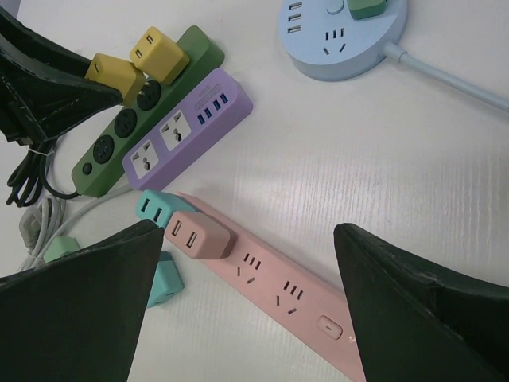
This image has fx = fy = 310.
Supposing the image were spun a quarter turn four times, would the pink power strip lie to the right or left of the pink plug @ <200, 235>?
Options: right | left
right
Turned upside down by a half turn, would the image show the teal plug @ <155, 208> in its left half?
Options: no | yes
no
To move the teal plug @ <155, 208> toward the frame edge it is already nearest, should the wrist yaw right or left?
Options: left | right
right
In a mirrored, selfie-style preview of this shot, which way from the pink power strip is the pink plug @ <200, 235>: right or left?
Options: right | left
right
